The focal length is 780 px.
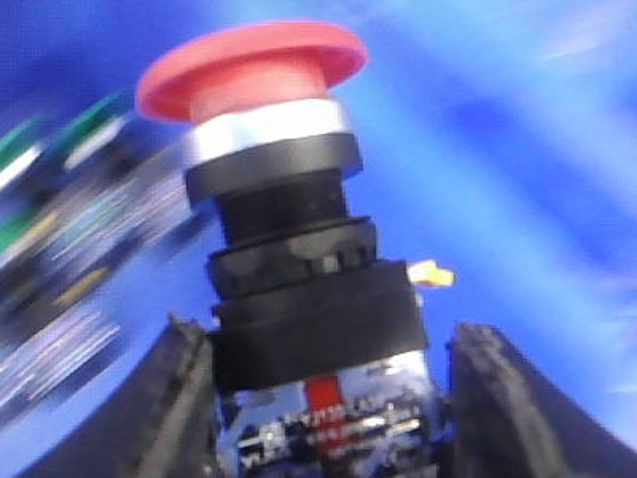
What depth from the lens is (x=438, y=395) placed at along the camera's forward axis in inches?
4.61

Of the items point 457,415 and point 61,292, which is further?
point 61,292

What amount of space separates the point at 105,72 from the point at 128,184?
0.181 feet

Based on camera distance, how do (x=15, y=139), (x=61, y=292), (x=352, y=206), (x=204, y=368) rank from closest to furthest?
(x=204, y=368), (x=352, y=206), (x=61, y=292), (x=15, y=139)

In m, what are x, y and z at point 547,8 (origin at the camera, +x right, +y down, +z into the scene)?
(0.149, -0.150, 0.504)

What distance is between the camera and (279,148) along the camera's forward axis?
0.116 metres

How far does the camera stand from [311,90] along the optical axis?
0.400ft

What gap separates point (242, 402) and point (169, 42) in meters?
0.218

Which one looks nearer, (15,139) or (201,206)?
(201,206)

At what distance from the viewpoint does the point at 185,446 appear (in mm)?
96

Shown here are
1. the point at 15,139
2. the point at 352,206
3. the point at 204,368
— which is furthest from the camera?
the point at 15,139

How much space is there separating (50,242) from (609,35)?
1.181 feet

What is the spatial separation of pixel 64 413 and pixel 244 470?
0.274m

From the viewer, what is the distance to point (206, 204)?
0.407 ft

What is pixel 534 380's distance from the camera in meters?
0.097

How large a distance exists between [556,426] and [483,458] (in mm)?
16

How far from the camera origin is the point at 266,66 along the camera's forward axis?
0.119 meters

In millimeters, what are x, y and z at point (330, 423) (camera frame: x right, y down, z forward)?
(2, 26, 113)

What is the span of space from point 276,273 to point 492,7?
17.13 inches

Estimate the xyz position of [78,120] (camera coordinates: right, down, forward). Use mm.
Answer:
(-125, -62, 406)

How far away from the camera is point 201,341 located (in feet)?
0.365

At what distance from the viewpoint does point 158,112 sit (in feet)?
0.421
